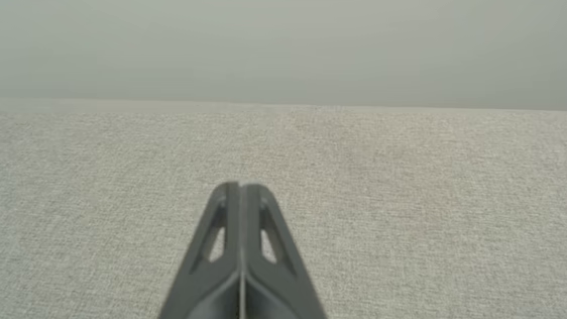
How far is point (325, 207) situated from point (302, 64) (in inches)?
14.34

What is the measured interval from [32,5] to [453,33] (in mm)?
563

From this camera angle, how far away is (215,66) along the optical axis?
667 millimetres

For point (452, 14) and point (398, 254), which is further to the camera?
point (452, 14)

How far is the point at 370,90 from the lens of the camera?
2.107ft

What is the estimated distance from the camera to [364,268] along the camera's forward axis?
269mm

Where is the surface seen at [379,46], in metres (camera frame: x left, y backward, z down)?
(-0.115, -0.609, -0.135)

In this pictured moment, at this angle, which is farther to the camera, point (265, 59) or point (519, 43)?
point (265, 59)

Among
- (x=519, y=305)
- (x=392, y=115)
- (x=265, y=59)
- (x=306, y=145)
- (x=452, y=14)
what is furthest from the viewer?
(x=265, y=59)

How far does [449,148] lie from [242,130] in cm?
15.6

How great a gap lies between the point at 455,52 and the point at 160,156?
391 millimetres

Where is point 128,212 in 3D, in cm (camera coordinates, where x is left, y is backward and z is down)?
(9.8, -30.5, 3.4)

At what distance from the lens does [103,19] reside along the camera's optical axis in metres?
0.660

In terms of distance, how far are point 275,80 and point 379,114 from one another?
0.254 m

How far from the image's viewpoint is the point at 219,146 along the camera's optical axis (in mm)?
377

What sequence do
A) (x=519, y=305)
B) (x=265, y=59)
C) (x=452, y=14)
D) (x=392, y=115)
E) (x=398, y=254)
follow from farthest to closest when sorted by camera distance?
(x=265, y=59), (x=452, y=14), (x=392, y=115), (x=398, y=254), (x=519, y=305)

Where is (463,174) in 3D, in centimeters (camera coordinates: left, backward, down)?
(-11.9, -34.4, 1.0)

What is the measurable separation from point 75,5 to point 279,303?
0.690 meters

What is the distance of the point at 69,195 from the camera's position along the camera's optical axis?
0.322m

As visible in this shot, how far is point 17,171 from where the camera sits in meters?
0.348

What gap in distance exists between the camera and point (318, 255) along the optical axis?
0.904ft

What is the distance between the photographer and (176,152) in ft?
1.207

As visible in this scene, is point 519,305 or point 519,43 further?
point 519,43
